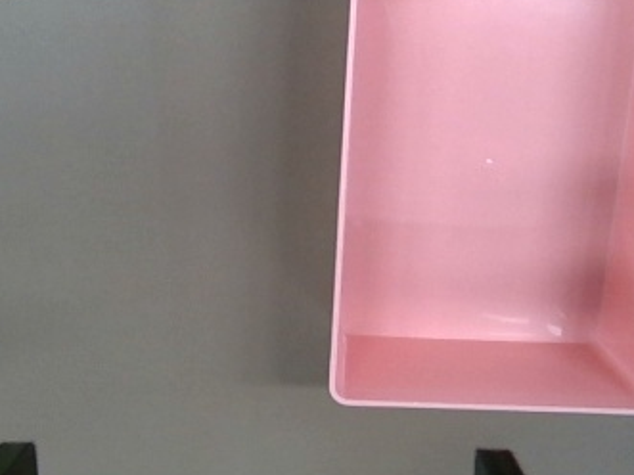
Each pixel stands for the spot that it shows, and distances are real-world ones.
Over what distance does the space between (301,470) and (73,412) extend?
0.20m

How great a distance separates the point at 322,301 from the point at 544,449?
0.786 feet

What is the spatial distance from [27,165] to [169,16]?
0.17 m

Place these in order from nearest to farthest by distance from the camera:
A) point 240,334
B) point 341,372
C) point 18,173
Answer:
point 341,372
point 18,173
point 240,334

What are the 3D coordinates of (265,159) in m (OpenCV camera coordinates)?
(-0.041, -0.062, 0.586)

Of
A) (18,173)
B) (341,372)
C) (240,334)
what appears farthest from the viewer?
(240,334)

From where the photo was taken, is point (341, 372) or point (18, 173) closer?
point (341, 372)

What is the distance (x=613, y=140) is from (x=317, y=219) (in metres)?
0.24

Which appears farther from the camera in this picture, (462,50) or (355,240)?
(355,240)

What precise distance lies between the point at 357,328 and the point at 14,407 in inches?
11.90

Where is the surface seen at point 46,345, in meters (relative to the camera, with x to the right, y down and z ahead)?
(-0.227, 0.091, 0.627)

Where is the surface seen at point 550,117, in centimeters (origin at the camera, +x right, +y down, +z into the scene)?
(18.3, -9.4, 57.9)

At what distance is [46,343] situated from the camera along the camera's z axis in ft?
2.06

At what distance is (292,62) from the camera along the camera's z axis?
0.56 m

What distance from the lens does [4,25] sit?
55.3cm

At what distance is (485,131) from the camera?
0.58 meters

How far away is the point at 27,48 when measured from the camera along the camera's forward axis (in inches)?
21.99

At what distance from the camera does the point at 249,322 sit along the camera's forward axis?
2.047ft

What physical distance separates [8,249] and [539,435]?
477 millimetres

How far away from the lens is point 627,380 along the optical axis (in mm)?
573

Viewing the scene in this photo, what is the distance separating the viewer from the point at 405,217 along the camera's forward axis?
0.60 meters

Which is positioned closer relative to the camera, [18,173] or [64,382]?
[18,173]

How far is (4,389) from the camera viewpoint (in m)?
0.64
